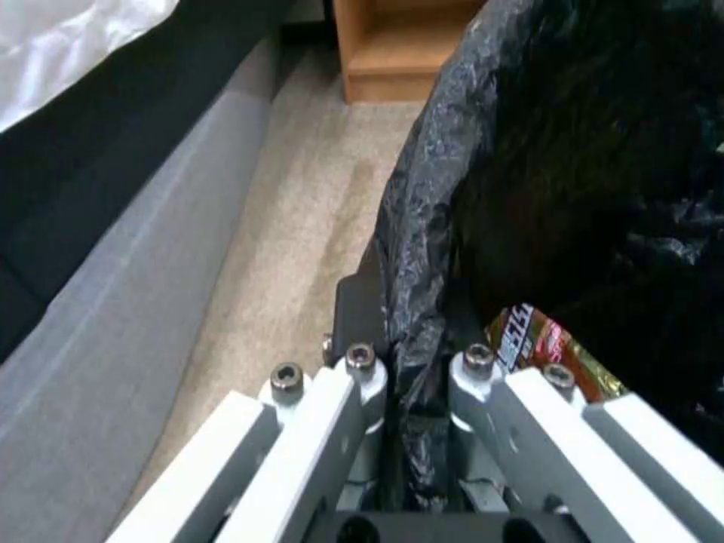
distance from camera to the surface at x=337, y=166? Use meters. Round it.
roughly 0.77 m
How far is the surface at x=337, y=166 away from the surface at x=582, y=224? Use meters. Round it.
roughly 0.62 m
Compare the depth of the surface at x=201, y=164 and the surface at x=121, y=26; which is closer to the camera?
the surface at x=121, y=26
For my depth test, please say which of the surface at x=582, y=224 and the surface at x=342, y=388 is the farther object.
the surface at x=582, y=224
Please report the distance between the lens and the surface at x=470, y=62. Use meters. Round it.
roughly 0.11 m
